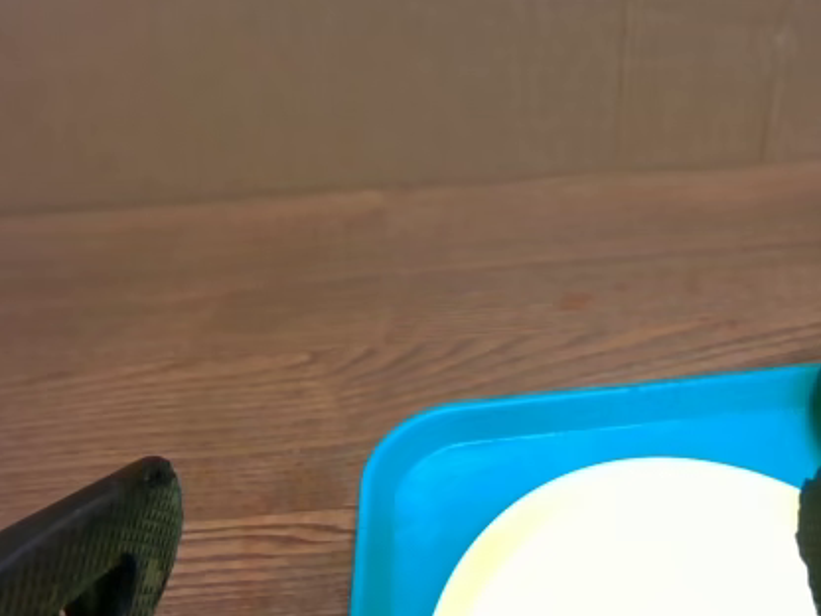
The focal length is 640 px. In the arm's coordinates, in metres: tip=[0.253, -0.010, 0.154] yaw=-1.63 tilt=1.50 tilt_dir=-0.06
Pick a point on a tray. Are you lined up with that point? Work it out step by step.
Tray: at (510, 453)
Where the gripper would land if it went straight down: below the image
Gap right in the image ≈ 0.004 m
Gap up in the image ≈ 0.165 m
Image right, in the arm's axes = (cos(yaw), sin(yaw)) = (cos(-1.63), sin(-1.63)) = (-0.059, -0.998)
Image up, in the arm's axes = (-sin(yaw), cos(yaw)) = (0.998, -0.059)
Move = gap right * image right + gap up * image up = 0.004 * (-0.059, -0.998) + 0.165 * (0.998, -0.059) = (0.164, -0.014) m
Goal = tip + move = (0.253, -0.010) + (0.164, -0.014) = (0.417, -0.024) m
Distance to move = sqrt(0.164^2 + (-0.014)^2) = 0.165 m
Lined up (within 0.02 m)? 0.165 >= 0.02, so no
